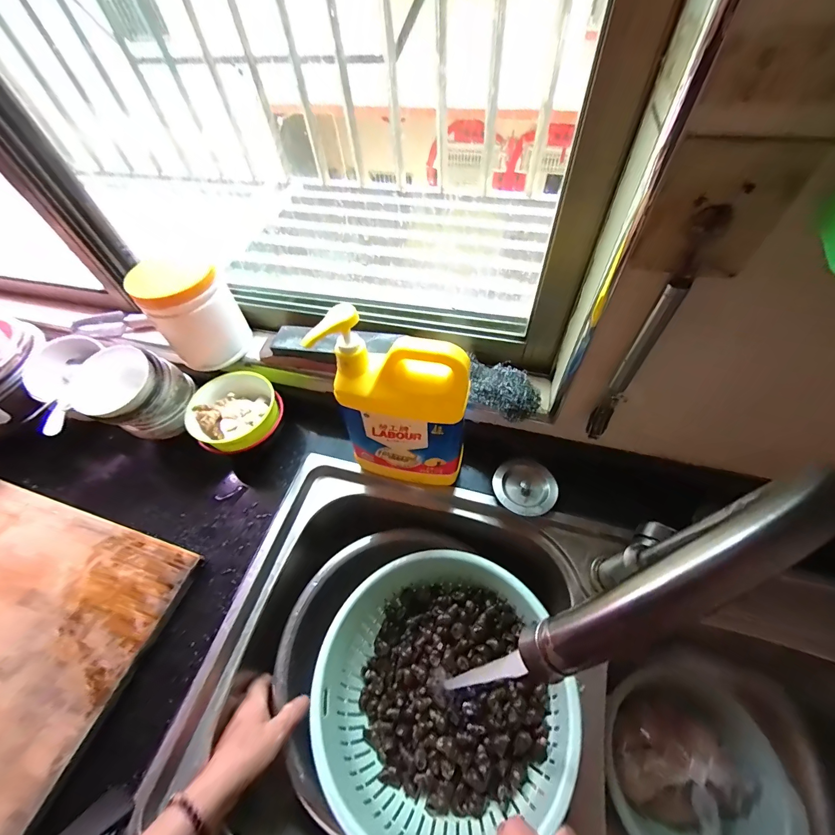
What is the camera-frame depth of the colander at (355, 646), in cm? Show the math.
Opposite edges: (445, 550), (445, 834)
Actual size across the line of sight ~ 31.3 cm
Size in pixels = 834 - 550 = 284 px
Focal length ~ 360 px
Distance = focal length * actual size / size in pixels = 360 * 31.3 / 284 = 39.7 cm
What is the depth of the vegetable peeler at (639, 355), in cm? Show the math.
Opposite edges: (684, 277), (588, 437)
Actual size across the line of sight ~ 18.0 cm
Size in pixels = sqrt((684 - 588)**2 + (437 - 277)**2) = 187 px
Distance = focal length * actual size / size in pixels = 360 * 18.0 / 187 = 34.7 cm
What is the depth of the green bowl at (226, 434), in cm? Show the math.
Opposite edges: (185, 412), (282, 412)
Actual size across the line of sight ~ 14.2 cm
Size in pixels = 282 - 185 = 97 px
Distance = focal length * actual size / size in pixels = 360 * 14.2 / 97 = 52.7 cm
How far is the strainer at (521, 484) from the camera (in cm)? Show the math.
Opposite edges: (492, 488), (558, 488)
Actual size across the line of sight ~ 9.1 cm
Size in pixels = 558 - 492 = 66 px
Distance = focal length * actual size / size in pixels = 360 * 9.1 / 66 = 49.6 cm
